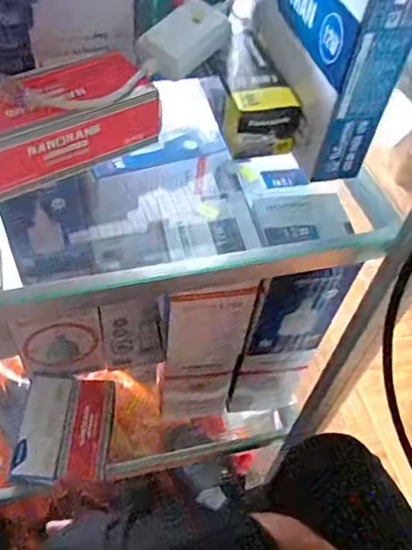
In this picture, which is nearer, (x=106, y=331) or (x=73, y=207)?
(x=73, y=207)

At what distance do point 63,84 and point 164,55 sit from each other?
86 millimetres

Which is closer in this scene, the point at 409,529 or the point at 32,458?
the point at 409,529

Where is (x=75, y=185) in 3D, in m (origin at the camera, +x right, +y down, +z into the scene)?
(-0.134, -0.092, 0.543)

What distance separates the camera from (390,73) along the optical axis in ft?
1.250

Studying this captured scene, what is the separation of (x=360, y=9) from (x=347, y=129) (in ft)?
0.281

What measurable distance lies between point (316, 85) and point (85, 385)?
443mm

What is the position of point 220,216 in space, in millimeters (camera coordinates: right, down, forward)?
(12, -53, 488)

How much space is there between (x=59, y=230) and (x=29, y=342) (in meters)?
0.165

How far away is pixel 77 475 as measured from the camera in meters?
0.606

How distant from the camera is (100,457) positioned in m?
0.620

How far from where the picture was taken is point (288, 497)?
58.9cm

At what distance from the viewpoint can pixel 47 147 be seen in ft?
1.298

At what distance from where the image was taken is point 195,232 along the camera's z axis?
0.477 metres

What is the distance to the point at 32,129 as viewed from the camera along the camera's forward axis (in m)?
0.383

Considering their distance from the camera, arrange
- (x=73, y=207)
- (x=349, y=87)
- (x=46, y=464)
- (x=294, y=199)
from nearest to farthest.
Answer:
(x=349, y=87)
(x=294, y=199)
(x=73, y=207)
(x=46, y=464)

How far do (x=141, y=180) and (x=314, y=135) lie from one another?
20.2 centimetres

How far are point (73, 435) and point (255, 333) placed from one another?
25.9 cm

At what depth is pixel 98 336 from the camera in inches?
26.21

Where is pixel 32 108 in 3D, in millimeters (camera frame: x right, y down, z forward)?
(-127, -121, 385)

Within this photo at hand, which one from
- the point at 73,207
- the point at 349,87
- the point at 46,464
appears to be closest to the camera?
the point at 349,87

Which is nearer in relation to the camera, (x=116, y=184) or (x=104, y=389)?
(x=116, y=184)

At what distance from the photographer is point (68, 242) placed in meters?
0.580
